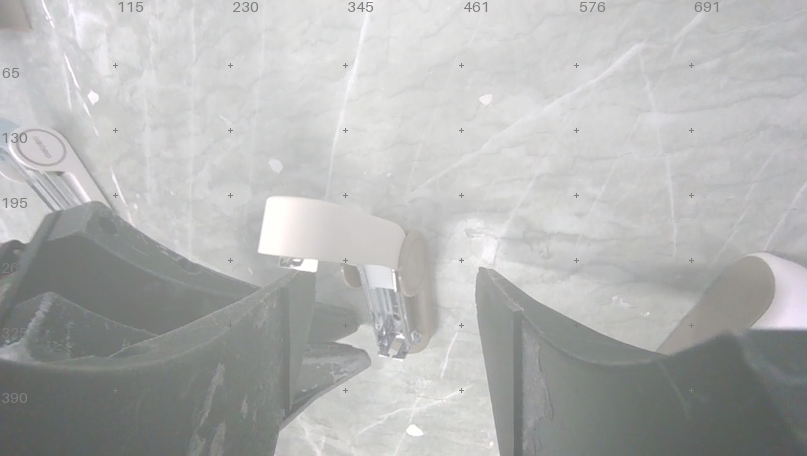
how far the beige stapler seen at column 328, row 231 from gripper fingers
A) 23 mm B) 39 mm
B
